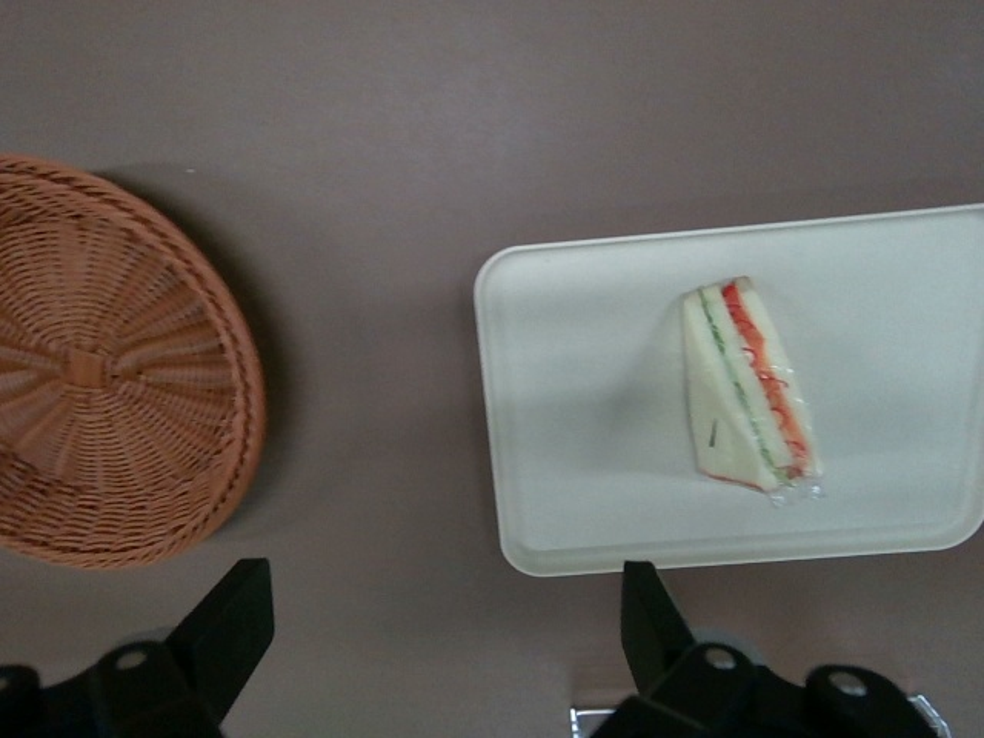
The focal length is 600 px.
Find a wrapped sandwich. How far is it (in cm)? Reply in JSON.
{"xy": [749, 383], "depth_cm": 37.2}
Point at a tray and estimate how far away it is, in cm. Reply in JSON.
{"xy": [571, 415], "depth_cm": 45.2}
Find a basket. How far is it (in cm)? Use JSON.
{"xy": [109, 400], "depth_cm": 45.0}
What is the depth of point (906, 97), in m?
0.380
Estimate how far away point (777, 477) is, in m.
0.346
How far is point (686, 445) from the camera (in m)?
0.455
